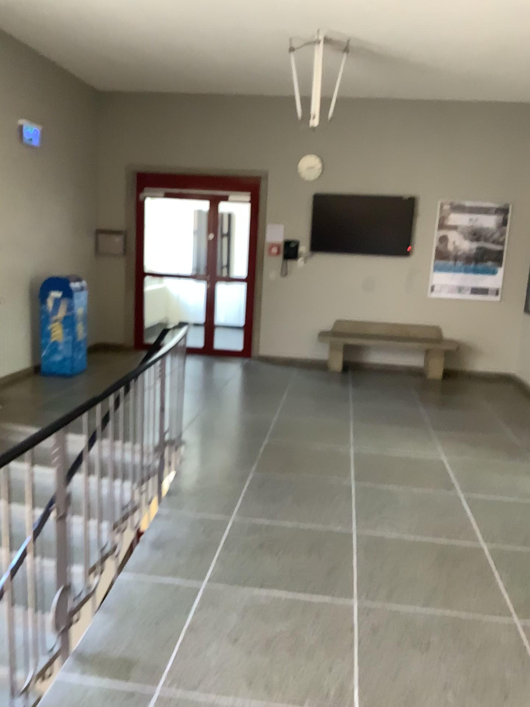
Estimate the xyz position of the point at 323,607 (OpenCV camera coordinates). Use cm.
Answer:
(25, 113, 256)

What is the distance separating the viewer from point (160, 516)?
11.1ft

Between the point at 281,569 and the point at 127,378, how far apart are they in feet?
4.03

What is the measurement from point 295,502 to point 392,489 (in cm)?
69

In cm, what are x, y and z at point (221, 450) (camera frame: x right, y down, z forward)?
(-32, 78, 443)

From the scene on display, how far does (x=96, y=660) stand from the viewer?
86.0 inches

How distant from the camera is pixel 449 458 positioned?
14.5 feet

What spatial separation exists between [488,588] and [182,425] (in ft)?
9.22

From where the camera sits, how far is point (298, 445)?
4629 mm

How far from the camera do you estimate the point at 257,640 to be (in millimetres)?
2326

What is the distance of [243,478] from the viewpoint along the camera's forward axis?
3945 millimetres

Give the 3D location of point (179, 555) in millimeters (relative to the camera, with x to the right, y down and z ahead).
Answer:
(-420, 1039, 2941)

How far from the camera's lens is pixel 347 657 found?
2256mm

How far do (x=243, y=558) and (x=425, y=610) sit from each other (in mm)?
888

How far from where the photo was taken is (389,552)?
305 cm

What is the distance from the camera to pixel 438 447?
4.66 m
